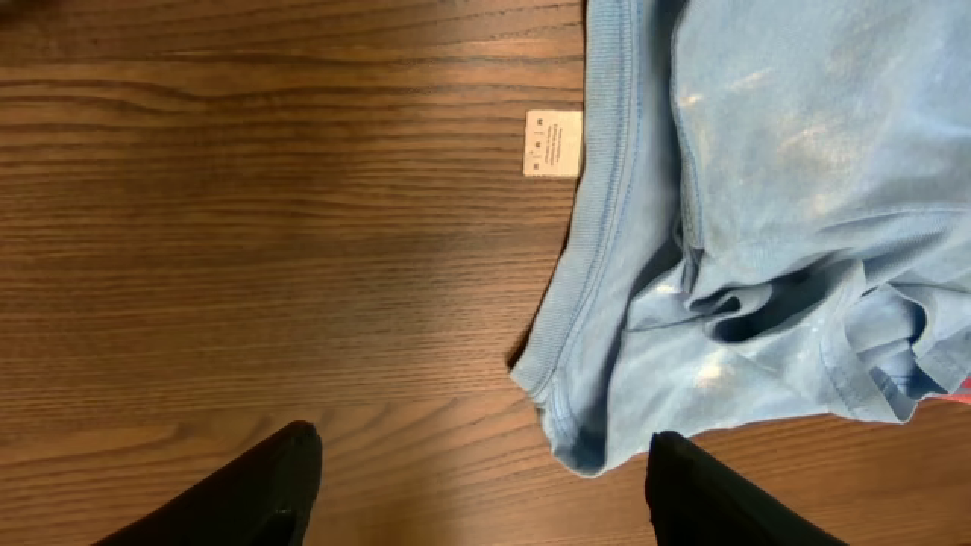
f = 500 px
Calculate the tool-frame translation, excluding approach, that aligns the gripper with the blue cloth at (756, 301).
12.6 cm right; 4.0 cm down.

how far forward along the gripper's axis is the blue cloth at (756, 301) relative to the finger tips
13.0 cm.

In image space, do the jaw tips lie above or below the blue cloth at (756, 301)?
Below.

